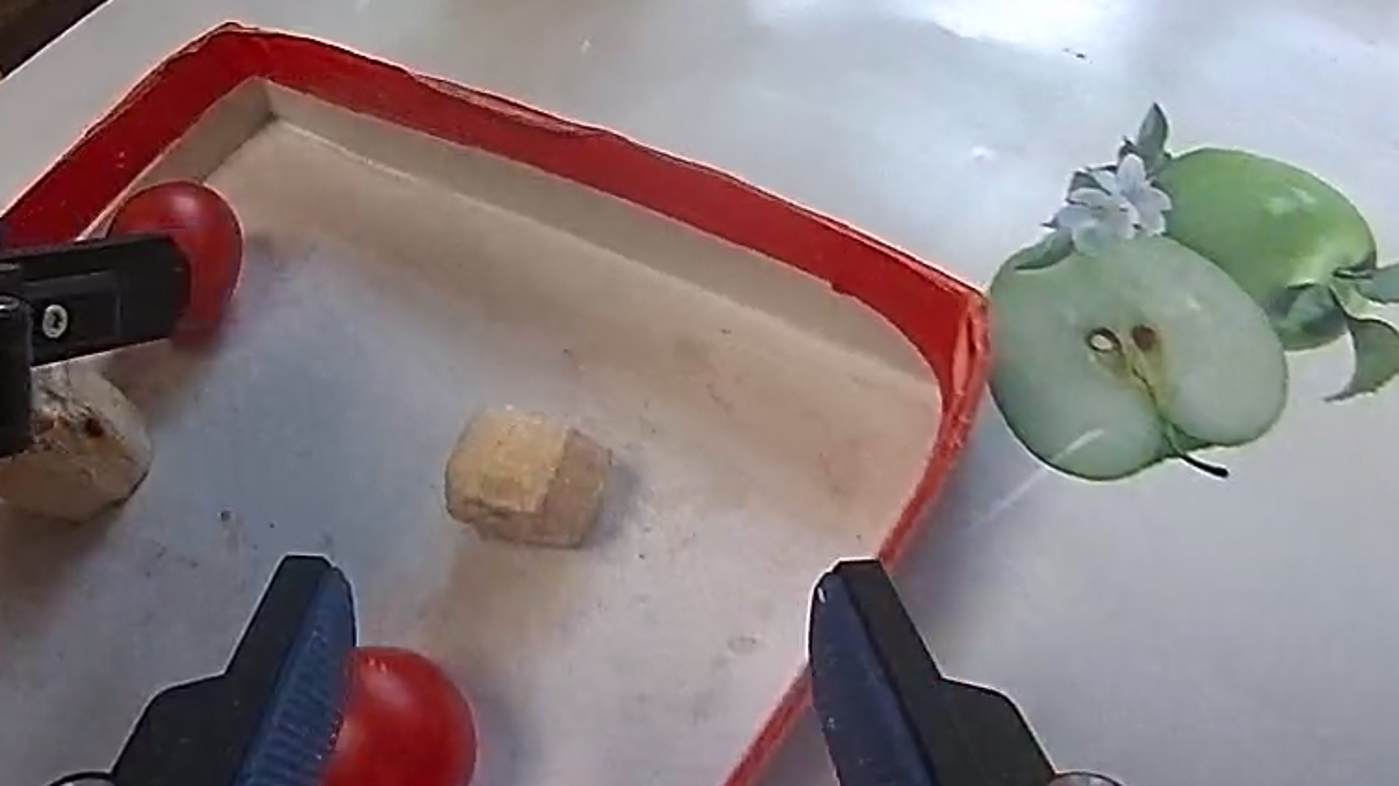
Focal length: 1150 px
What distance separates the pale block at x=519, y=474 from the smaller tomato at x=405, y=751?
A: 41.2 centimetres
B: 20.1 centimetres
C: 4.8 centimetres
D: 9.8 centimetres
C
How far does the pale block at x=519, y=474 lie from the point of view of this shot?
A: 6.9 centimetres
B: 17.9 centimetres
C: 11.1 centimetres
B
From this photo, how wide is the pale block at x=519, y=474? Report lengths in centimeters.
2.5 centimetres
